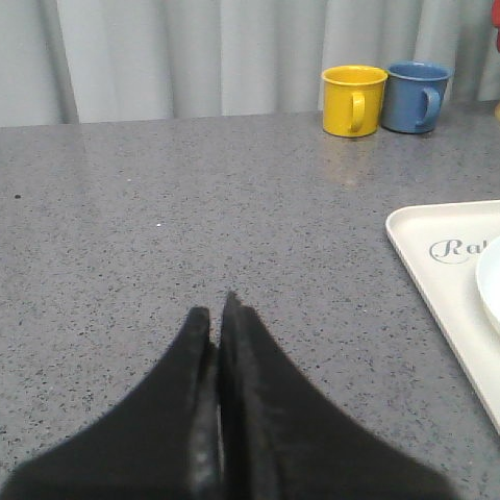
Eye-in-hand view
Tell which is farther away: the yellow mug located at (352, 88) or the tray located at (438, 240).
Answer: The yellow mug lies farther out.
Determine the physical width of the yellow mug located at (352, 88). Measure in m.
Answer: 0.066 metres
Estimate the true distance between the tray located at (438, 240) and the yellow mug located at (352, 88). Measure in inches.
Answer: About 9.2 inches.
